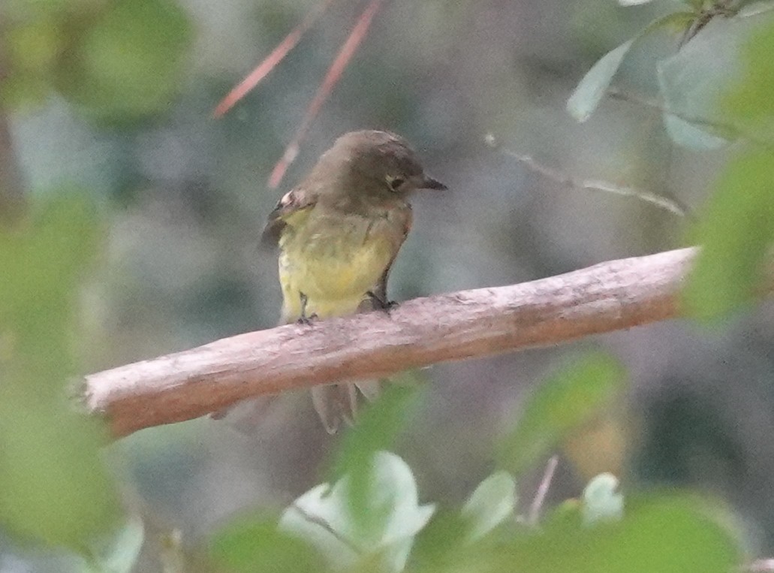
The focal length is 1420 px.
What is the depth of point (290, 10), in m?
0.528
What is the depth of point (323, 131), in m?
0.624
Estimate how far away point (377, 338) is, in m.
0.425
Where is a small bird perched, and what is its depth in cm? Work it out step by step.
Location: (344, 242)
Opposite edges: (326, 427), (368, 130)
Apparent size = sqrt((368 - 326)^2 + (427 - 130)^2) = 300 px
Physical size: about 12.2 cm
Depth = focal length * physical size / apparent size = 1420 * 12.2 / 300 = 57.7 cm
